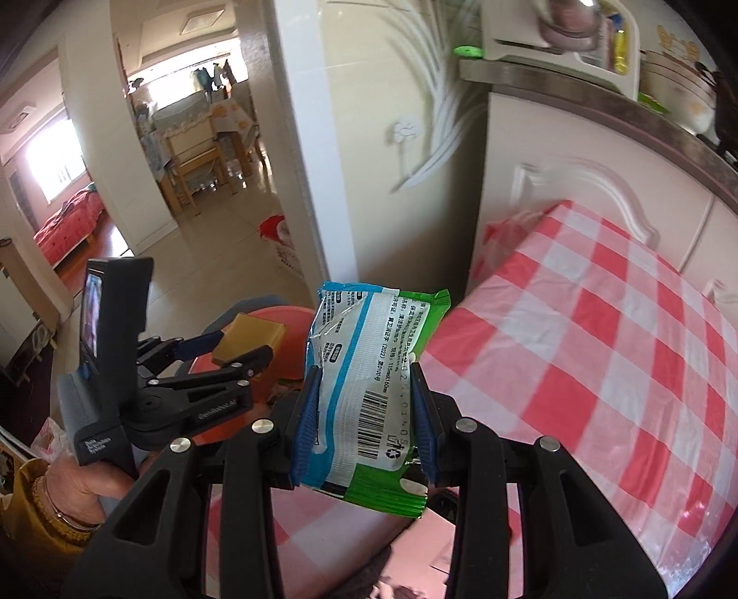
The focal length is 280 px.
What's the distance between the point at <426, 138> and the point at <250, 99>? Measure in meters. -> around 2.352 m
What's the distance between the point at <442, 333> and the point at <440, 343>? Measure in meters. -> around 0.010 m
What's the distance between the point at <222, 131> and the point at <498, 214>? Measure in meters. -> around 2.213 m
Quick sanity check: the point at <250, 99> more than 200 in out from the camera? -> no
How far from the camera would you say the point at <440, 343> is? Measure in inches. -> around 8.7 in
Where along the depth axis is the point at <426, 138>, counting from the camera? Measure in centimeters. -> around 43.3 cm
